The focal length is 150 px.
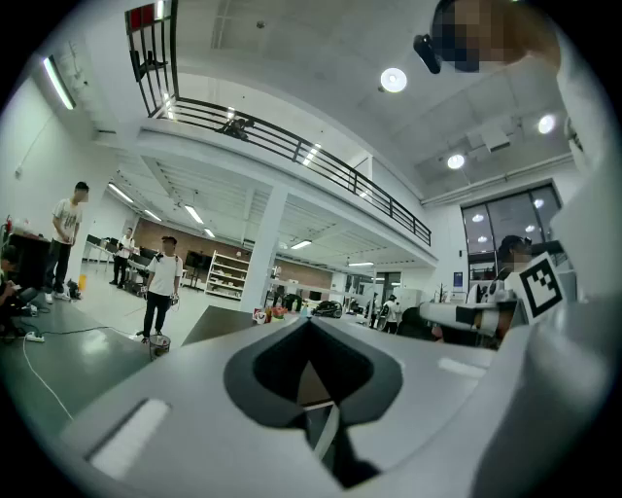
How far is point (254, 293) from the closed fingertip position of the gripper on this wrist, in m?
1.600

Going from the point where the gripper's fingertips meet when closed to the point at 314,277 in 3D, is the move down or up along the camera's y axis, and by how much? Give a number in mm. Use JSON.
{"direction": "down", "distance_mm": 1109}

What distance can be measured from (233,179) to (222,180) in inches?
27.10

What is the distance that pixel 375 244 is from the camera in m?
3.721

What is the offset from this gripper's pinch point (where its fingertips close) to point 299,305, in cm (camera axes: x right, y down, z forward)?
(-12.1, 75.2, 191.4)

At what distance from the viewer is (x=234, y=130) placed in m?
1.771

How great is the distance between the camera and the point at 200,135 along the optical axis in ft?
4.179

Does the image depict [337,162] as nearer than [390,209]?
Yes

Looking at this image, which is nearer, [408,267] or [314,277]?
[408,267]

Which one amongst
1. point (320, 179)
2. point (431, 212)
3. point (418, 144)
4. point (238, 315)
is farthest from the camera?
point (431, 212)

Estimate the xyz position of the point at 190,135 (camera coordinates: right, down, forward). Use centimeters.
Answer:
(-140.9, -138.1, 122.1)

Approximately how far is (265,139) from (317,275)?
5113mm

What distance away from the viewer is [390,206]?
3.154 metres

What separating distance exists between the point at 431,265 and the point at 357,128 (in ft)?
14.183

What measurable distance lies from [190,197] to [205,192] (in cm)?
76.2

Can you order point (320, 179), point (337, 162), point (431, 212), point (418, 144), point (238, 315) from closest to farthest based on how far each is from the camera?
point (238, 315)
point (320, 179)
point (337, 162)
point (418, 144)
point (431, 212)

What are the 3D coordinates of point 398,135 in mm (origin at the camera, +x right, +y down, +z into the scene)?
(2527, -3168, 3076)

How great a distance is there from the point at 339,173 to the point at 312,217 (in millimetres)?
1031

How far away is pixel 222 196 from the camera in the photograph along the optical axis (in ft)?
8.730

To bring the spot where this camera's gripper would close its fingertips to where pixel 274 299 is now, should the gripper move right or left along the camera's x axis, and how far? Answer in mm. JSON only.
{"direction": "left", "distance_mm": 420}

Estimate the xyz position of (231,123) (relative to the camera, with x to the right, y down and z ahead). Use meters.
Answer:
(-1.184, -1.982, 1.716)

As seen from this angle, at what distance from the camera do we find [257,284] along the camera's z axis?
155.8cm

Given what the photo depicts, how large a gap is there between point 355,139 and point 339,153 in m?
1.406

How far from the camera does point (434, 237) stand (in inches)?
163.71

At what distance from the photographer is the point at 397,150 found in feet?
11.522

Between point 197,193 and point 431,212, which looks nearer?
point 197,193

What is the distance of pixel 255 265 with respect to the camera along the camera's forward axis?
1.575 m
